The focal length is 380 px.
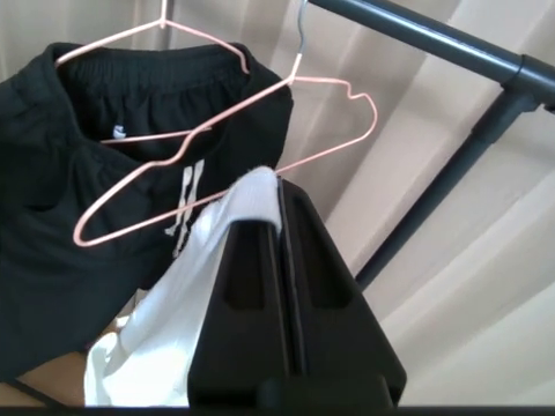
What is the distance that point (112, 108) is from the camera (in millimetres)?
424

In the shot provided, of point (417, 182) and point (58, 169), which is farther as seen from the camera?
point (417, 182)

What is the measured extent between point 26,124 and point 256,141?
286 millimetres

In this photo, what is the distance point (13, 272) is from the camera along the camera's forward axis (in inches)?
18.13

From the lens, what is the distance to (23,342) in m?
0.542

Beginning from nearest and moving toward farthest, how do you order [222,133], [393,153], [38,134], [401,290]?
[38,134] → [222,133] → [393,153] → [401,290]

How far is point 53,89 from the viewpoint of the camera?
33.4 centimetres

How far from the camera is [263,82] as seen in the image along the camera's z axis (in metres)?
0.486

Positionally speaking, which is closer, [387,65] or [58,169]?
[58,169]

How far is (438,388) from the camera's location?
102.0 cm

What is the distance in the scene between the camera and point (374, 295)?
2.850ft

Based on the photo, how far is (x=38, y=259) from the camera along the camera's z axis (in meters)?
0.468

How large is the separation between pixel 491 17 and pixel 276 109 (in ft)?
0.966

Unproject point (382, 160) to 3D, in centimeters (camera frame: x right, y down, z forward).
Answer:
(17.7, -8.3, 66.4)

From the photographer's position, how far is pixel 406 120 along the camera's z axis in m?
0.611

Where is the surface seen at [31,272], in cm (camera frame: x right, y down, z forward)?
(-32.9, 8.6, 47.5)

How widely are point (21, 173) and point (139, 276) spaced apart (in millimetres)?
280

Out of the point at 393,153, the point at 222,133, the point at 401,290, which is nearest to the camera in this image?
the point at 222,133

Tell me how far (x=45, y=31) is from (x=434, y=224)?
829 mm

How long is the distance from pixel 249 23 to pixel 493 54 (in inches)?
15.56

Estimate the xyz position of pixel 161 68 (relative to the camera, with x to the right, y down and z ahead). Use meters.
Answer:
(-0.136, -0.164, 0.430)

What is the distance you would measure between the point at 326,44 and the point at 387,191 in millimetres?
279

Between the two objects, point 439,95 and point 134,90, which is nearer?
point 134,90
